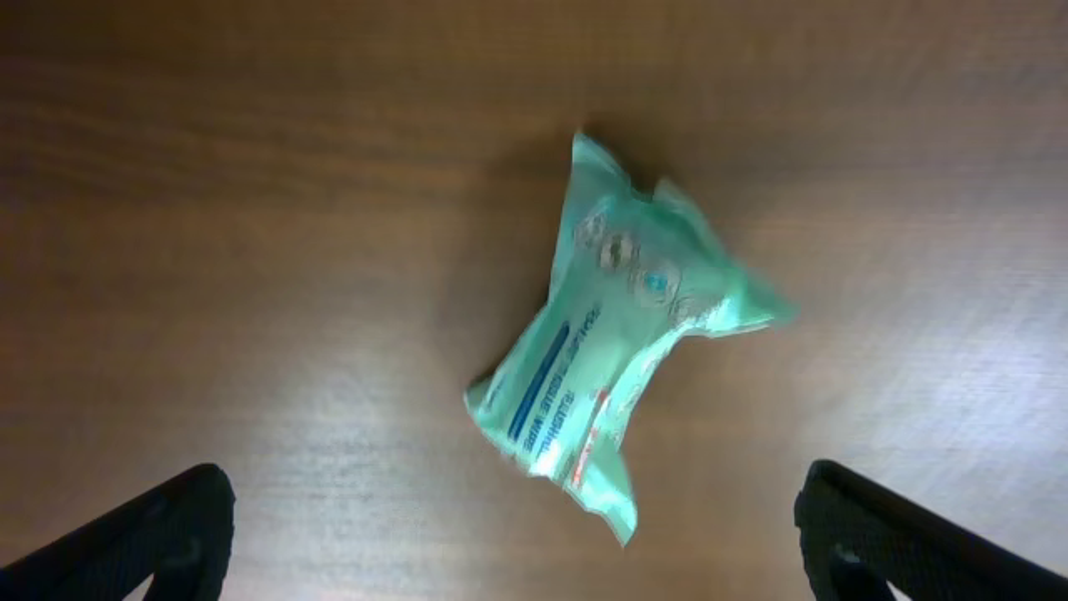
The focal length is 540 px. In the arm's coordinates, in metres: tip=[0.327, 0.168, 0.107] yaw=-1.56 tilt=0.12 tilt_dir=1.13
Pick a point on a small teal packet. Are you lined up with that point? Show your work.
Small teal packet: pixel (651, 286)
Spot straight below the gripper: (560, 309)
Error right in the picture ≈ 0.026 m
Error up in the picture ≈ 0.013 m
Picture right, in the arm's axes = (cos(yaw), sin(yaw)) = (cos(-1.56), sin(-1.56)) = (0.011, -1.000)
Picture up, in the arm's axes = (-sin(yaw), cos(yaw)) = (1.000, 0.011)
Move = error right × picture right + error up × picture up = 0.026 × (0.011, -1.000) + 0.013 × (1.000, 0.011) = (0.013, -0.026) m
Goal = tip + move = (0.327, 0.168) + (0.013, -0.026) = (0.340, 0.142) m
Length of the move = √(0.013² + (-0.026)²) = 0.029 m
Lined up (within 0.02 m)? 0.029 ≥ 0.02, so no
